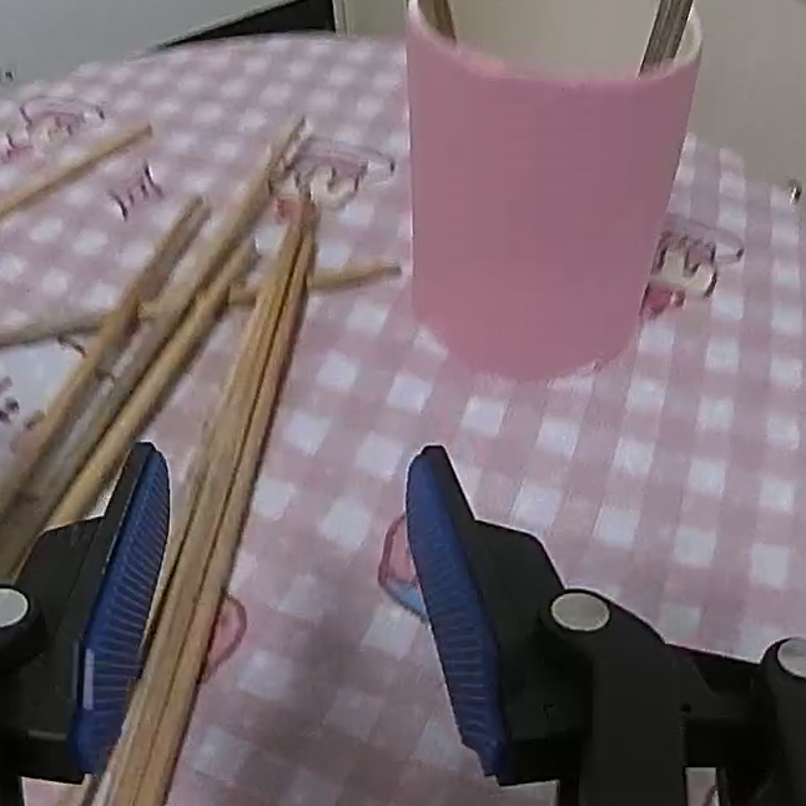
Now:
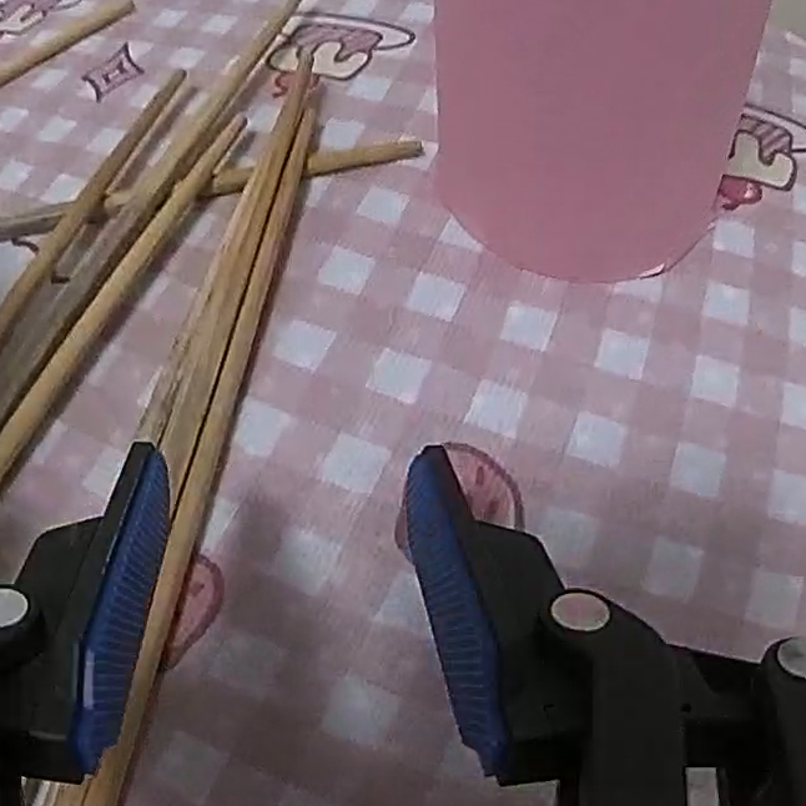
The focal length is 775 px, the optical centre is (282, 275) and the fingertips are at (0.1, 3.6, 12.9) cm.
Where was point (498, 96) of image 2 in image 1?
[459, 234]
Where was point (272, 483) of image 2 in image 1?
[282, 539]
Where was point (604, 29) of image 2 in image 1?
[539, 196]
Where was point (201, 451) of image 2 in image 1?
[227, 515]
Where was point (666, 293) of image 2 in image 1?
[597, 387]
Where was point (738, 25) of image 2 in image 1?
[649, 183]
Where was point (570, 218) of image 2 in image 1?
[517, 331]
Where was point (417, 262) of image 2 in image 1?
[395, 365]
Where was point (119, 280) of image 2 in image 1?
[154, 377]
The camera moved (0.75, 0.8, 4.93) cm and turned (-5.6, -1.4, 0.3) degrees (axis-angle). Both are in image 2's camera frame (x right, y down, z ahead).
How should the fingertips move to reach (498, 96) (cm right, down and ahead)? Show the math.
In image 1: (459, 234)
Lens distortion: too large to triangulate
Depth ≈ 16.1 cm
Right of the camera ≈ 4.7 cm
Down from the camera ≈ -3.9 cm
From the fingertips = (right, down, depth) - fingertips = (4.7, -3.9, 16.1) - (0.1, 3.6, 12.9) = (4.6, -7.5, 3.2) cm
Between the fingers? no
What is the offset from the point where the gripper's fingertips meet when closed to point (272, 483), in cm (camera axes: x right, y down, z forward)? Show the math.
In image 1: (282, 539)
Lens distortion: small
Corrected for the turn = (282, 539) rotated by (5.6, 1.4, -0.3) degrees = (302, 457)
Disparity in x = 302 - 272 = 30 px
Pixels from centre = 302 - 282 = 20 px
Depth = (focal length × move right - pixels from centre × move ahead) / disparity = (775 × 0.75 - 20 × 4.93) / 30 = (581.25 - 98.6) / 30 = 482.65 / 30 = 16.1 cm
Right of the camera = (x - centre x) × depth / focal length = (272 - 282) × 16.1 / 775 = -0.2 cm
Down from the camera = (y - centre y) × depth / focal length = (483 - 275) × 16.1 / 775 = 4.3 cm
From the fingertips = (right, down, depth) - fingertips = (-0.2, 4.3, 16.1) - (0.1, 3.6, 12.9) = (-0.3, 0.7, 3.2) cm
Between the fingers? no
